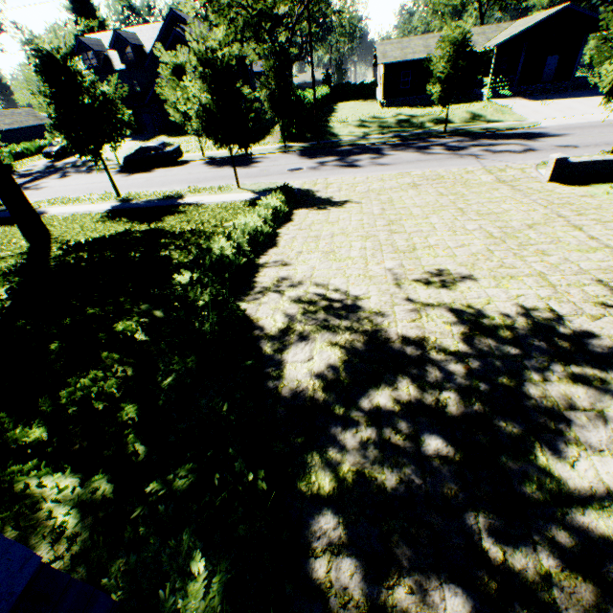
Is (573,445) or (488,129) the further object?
(488,129)

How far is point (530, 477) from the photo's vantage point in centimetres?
281

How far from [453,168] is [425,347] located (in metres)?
14.2

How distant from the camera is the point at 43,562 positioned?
1.44 m

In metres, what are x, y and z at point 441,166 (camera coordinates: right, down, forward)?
(6.85, -7.15, 15.61)

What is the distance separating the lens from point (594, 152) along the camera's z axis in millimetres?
14766

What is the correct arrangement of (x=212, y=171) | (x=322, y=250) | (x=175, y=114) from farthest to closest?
(x=175, y=114) → (x=212, y=171) → (x=322, y=250)

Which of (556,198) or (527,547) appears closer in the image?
(527,547)

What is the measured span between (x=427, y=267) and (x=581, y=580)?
16.2 ft

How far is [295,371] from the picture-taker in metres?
4.16

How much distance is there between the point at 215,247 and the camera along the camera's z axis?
6824mm

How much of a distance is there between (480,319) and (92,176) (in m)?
29.8

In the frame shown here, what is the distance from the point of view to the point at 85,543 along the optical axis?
245cm

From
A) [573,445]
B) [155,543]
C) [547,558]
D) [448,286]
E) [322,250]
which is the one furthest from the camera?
[322,250]

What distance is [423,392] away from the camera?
367 centimetres

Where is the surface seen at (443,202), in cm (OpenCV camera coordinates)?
(480, -363, 1070)

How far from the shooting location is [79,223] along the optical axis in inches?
529

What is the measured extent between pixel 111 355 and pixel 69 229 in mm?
11338

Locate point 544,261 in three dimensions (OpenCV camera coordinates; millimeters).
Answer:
(4659, -872, 6000)

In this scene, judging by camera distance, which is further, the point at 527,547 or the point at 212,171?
the point at 212,171

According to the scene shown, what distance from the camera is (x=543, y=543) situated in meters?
2.42

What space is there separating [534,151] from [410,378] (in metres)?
18.5

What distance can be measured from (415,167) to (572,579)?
1704 cm
